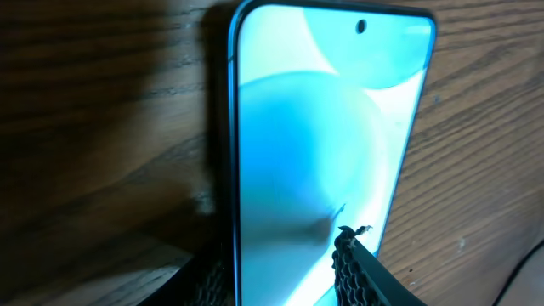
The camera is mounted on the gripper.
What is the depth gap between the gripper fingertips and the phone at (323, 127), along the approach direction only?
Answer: 0.3 in
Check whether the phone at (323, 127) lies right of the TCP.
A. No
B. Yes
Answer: B.
